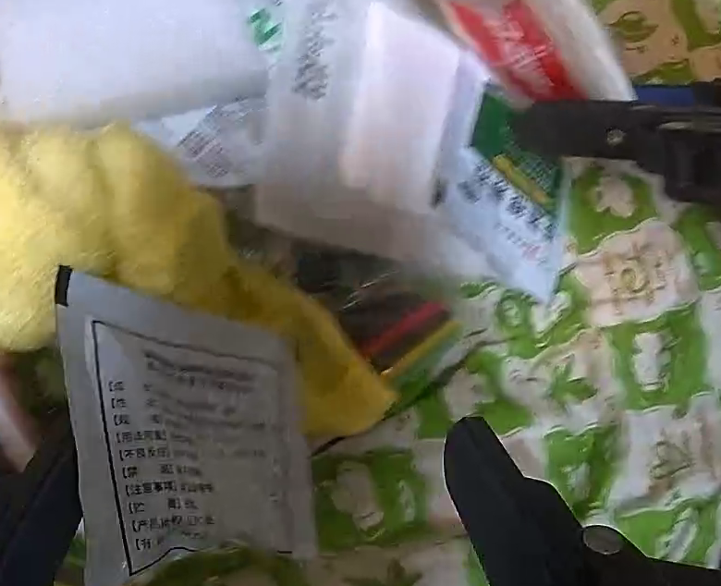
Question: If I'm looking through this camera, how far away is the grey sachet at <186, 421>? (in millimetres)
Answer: The estimated depth of the grey sachet at <186, 421> from the camera is 129 millimetres.

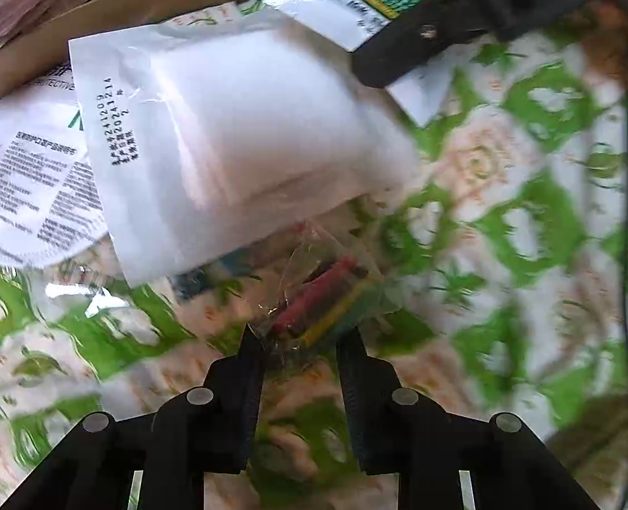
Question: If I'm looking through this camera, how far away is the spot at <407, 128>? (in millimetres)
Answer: The estimated depth of the spot at <407, 128> from the camera is 131 millimetres.

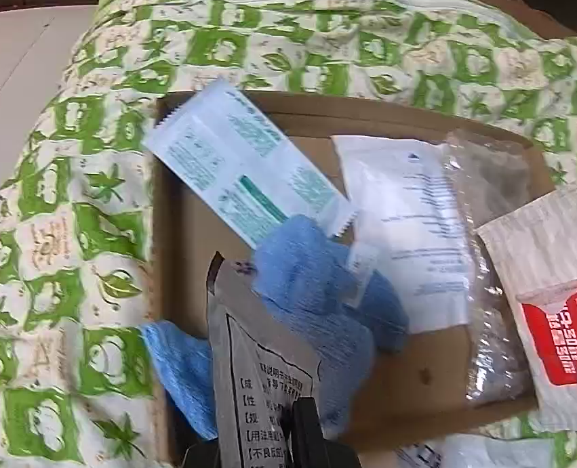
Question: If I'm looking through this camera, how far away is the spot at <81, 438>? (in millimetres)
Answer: The estimated depth of the spot at <81, 438> from the camera is 167 millimetres.

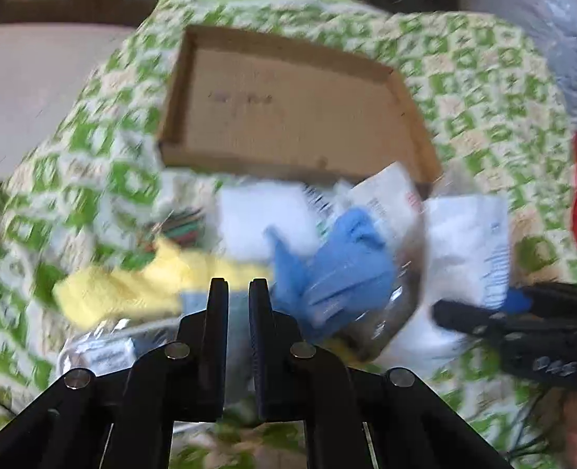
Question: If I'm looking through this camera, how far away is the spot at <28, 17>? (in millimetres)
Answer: The estimated depth of the spot at <28, 17> from the camera is 970 millimetres.

